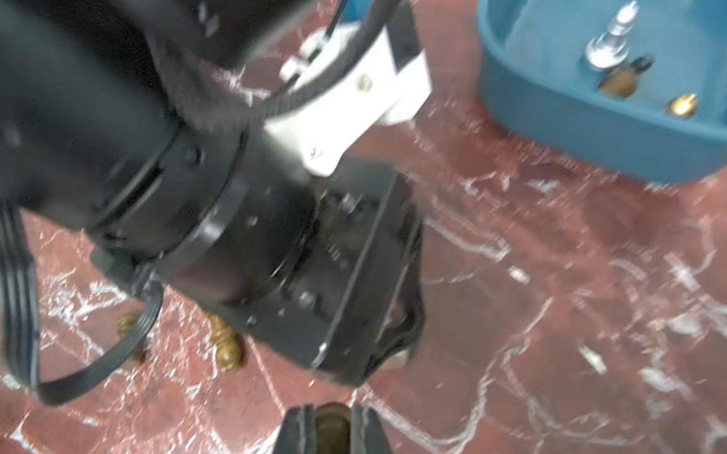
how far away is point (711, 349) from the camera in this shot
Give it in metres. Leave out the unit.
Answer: 0.231
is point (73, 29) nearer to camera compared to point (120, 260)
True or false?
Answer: True
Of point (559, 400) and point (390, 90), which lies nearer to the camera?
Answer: point (390, 90)
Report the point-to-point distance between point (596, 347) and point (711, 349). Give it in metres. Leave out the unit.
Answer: 0.053
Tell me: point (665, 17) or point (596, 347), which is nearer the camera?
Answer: point (596, 347)
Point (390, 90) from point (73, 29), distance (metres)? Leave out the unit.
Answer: 0.126
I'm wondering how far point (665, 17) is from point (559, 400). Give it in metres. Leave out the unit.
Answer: 0.259
